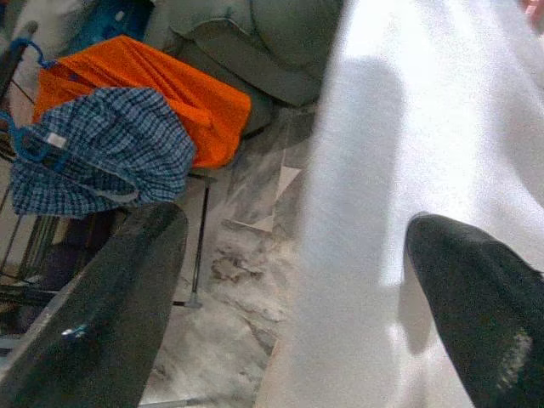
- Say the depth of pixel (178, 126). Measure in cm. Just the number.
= 90.9
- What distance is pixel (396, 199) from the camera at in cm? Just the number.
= 10.2
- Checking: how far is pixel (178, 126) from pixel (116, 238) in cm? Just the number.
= 88.7
